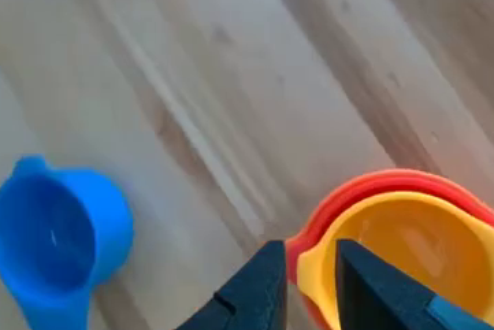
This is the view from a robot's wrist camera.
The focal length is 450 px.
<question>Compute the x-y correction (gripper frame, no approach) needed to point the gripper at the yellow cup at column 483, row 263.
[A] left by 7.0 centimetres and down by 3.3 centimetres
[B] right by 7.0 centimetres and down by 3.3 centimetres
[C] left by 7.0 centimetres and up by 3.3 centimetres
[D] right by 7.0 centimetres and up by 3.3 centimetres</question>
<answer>B</answer>
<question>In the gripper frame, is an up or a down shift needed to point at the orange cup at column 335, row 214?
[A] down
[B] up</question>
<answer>A</answer>
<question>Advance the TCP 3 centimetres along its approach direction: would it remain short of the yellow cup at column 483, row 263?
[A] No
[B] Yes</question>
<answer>B</answer>
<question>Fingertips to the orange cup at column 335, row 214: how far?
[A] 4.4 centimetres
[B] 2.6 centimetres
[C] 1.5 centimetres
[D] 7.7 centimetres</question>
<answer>D</answer>
